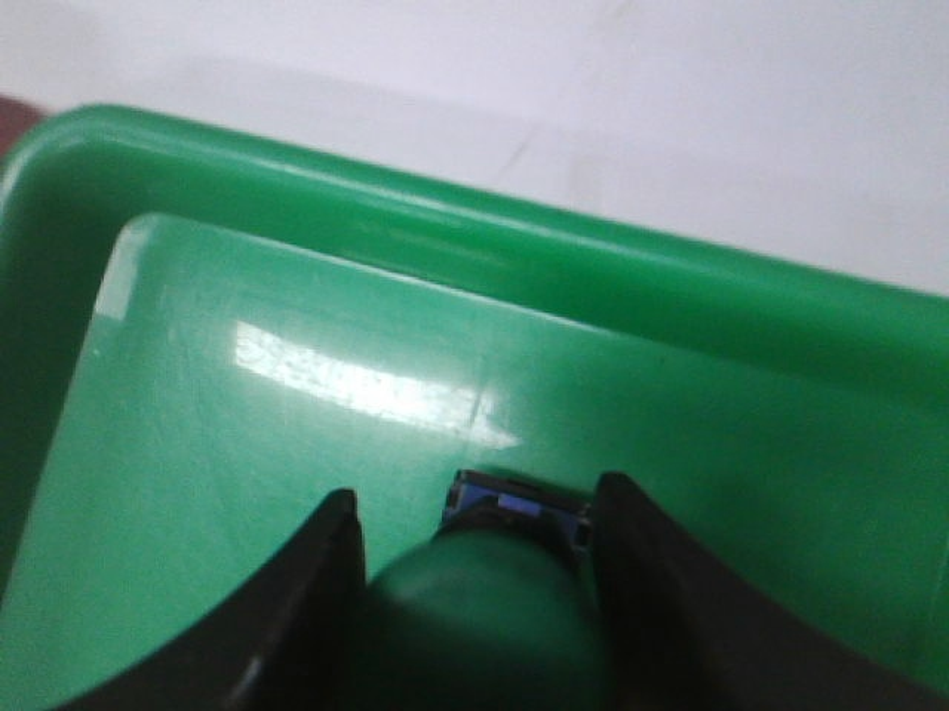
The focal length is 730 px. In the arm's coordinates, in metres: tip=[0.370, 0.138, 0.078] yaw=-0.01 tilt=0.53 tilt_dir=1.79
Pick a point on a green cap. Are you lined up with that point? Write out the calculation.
Green cap: at (490, 624)
Spot straight below the gripper: (488, 538)
Error right in the image ≈ 0.004 m
Error up in the image ≈ -0.007 m
Image right, in the arm's axes = (cos(yaw), sin(yaw)) = (cos(-0.01), sin(-0.01)) = (1.000, -0.010)
Image up, in the arm's axes = (-sin(yaw), cos(yaw)) = (0.010, 1.000)
Move = error right * image right + error up * image up = 0.004 * (1.000, -0.010) + (-0.007) * (0.010, 1.000) = (0.004, -0.007) m
New position = tip + move = (0.370, 0.138) + (0.004, -0.007) = (0.374, 0.131) m
Distance to move = sqrt(0.004^2 + (-0.007)^2) = 0.008 m
Lined up (within 0.02 m)? 0.008 < 0.02, so yes
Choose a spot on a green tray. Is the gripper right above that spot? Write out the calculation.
Green tray: at (269, 402)
Spot straight below the gripper: (488, 538)
Error right in the image ≈ -0.063 m
Error up in the image ≈ 0.027 m
Image right, in the arm's axes = (cos(yaw), sin(yaw)) = (cos(-0.01), sin(-0.01)) = (1.000, -0.010)
Image up, in the arm's axes = (-sin(yaw), cos(yaw)) = (0.010, 1.000)
Move = error right * image right + error up * image up = -0.063 * (1.000, -0.010) + 0.027 * (0.010, 1.000) = (-0.063, 0.028) m
New position = tip + move = (0.370, 0.138) + (-0.063, 0.028) = (0.307, 0.166) m
Distance to move = sqrt((-0.063)^2 + 0.028^2) = 0.069 m
Lined up (within 0.02 m)? 0.069 >= 0.02, so no
